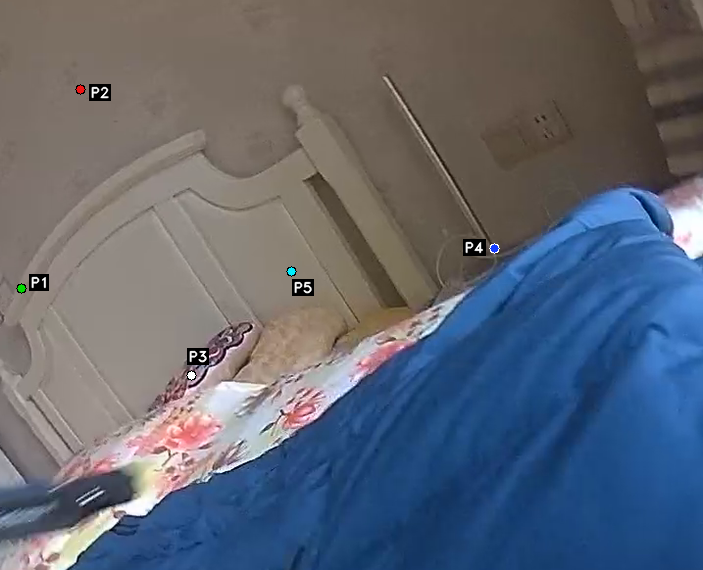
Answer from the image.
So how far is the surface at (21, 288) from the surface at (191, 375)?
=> Approx. 2.8 ft
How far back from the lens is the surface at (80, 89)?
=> Approx. 4.7 ft
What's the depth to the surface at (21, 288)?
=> Approx. 5.6 ft
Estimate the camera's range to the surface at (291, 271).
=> Approx. 4.6 ft
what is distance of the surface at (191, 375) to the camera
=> Approx. 4.0 ft
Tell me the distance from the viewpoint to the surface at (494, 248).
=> Approx. 4.1 ft
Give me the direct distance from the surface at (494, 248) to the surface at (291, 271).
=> Approx. 1.5 ft
